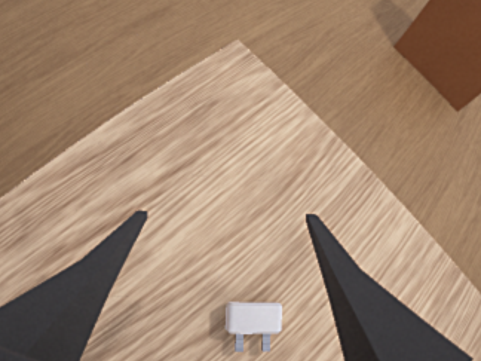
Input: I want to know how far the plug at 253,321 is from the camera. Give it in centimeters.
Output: Roughly 24.9 cm.
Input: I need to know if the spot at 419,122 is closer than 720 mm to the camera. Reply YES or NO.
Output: NO.
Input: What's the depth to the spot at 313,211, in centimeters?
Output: Roughly 30.4 cm.
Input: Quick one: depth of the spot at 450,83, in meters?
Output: Roughly 1.474 m.
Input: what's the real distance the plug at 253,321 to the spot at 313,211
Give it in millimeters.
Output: Roughly 116 mm.
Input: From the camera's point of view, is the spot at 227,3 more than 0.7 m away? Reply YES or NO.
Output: YES.
